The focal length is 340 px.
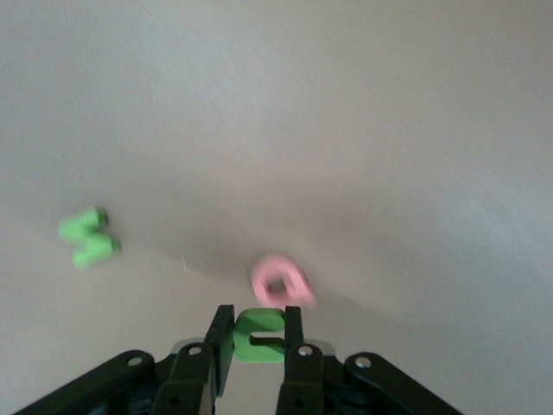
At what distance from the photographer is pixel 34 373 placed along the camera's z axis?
25.4 centimetres

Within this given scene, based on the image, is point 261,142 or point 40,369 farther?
point 40,369

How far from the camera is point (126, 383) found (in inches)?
3.96

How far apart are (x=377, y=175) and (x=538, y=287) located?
118 millimetres

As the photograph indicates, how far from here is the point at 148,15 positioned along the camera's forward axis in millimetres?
197

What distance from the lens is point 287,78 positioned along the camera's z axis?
195mm

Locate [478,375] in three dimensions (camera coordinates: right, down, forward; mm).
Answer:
(128, 106, 214)

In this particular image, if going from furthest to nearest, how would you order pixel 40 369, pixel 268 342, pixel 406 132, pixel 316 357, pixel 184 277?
pixel 40 369 > pixel 184 277 > pixel 406 132 > pixel 268 342 > pixel 316 357

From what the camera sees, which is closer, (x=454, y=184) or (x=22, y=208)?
(x=454, y=184)

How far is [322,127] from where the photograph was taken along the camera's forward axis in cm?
19.7

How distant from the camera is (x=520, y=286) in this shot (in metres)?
0.20

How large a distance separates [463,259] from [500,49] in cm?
11.9

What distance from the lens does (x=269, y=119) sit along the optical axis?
0.20 meters

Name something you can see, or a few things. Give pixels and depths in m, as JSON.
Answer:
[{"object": "pink letter", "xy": [282, 282], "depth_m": 0.216}, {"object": "green letter", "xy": [257, 353], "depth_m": 0.151}]

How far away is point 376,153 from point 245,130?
7.9cm

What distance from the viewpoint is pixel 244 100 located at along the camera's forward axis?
20.0cm

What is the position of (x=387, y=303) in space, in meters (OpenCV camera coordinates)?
(0.069, 0.058, 0.212)
